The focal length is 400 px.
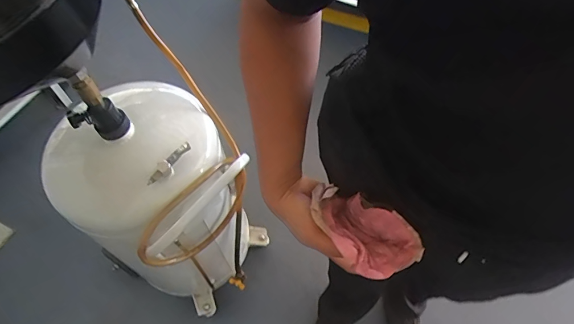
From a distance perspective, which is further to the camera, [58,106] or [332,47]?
[58,106]

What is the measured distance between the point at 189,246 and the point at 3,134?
127.7 centimetres

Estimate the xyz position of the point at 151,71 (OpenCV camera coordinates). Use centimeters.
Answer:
(-35.0, -23.4, 102.1)

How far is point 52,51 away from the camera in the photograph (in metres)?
0.612

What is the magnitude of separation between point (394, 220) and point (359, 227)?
0.045 metres

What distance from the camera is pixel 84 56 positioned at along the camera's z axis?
2.040ft

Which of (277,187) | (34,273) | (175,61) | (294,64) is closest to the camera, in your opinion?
(294,64)

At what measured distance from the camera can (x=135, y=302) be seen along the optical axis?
133.5 cm

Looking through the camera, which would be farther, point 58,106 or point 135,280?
point 58,106

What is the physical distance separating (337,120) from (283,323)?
978mm

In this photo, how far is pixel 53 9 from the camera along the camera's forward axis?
0.521m

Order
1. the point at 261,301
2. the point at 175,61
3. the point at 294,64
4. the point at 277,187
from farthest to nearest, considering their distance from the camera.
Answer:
the point at 261,301 > the point at 175,61 > the point at 277,187 > the point at 294,64

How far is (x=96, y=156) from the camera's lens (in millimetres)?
877

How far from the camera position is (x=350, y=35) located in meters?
0.485

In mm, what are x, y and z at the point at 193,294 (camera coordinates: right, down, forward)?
(-301, 427, 1281)

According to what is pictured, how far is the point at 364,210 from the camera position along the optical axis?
1.567 feet

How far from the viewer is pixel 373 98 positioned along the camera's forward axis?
459 millimetres

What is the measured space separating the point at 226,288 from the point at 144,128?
25.29 inches

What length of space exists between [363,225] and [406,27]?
234mm

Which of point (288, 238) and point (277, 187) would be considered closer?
point (277, 187)

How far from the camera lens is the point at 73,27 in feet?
1.951

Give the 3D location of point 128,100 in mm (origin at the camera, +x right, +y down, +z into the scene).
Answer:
(-395, -154, 987)

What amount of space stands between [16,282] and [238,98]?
1.232 m
